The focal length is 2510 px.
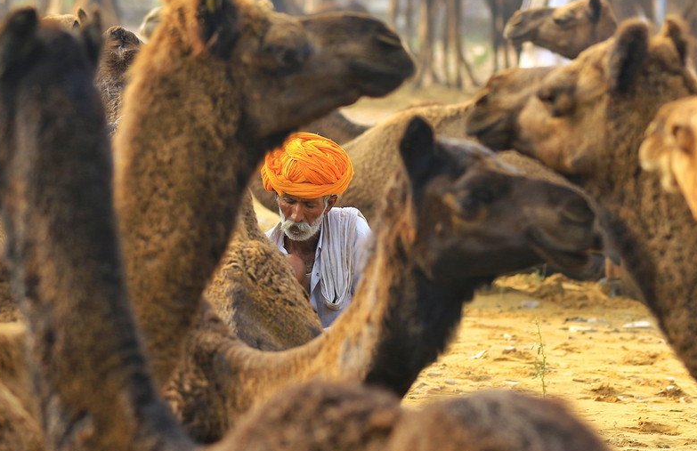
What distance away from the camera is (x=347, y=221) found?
11.6m

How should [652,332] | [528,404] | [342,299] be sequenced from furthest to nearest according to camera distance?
[652,332] > [342,299] > [528,404]

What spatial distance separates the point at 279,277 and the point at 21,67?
4381 mm

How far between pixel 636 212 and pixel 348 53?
1000 mm

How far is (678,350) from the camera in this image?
24.3ft

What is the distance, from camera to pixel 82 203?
16.6ft

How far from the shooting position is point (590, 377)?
13780 millimetres

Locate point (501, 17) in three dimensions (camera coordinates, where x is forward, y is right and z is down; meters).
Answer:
(39.56, 2.41, -3.28)

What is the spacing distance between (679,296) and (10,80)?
110 inches

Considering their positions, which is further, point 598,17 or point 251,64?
point 598,17

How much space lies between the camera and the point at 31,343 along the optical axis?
202 inches

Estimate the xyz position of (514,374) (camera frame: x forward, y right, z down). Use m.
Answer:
(13.71, 0.91, 0.82)

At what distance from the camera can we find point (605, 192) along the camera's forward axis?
25.4ft

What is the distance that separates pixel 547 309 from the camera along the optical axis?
58.6 ft

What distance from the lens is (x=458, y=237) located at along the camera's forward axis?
685 centimetres

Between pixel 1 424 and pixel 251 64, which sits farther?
pixel 251 64

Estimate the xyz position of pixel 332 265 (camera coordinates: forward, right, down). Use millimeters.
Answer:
(11415, -73, 182)

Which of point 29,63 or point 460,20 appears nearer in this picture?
point 29,63

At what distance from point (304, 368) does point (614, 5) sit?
1101 inches

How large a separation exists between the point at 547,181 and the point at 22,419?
177 cm

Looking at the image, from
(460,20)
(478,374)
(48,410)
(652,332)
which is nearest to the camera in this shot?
(48,410)

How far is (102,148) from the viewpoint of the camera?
17.0 feet

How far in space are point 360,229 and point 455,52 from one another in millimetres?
29595
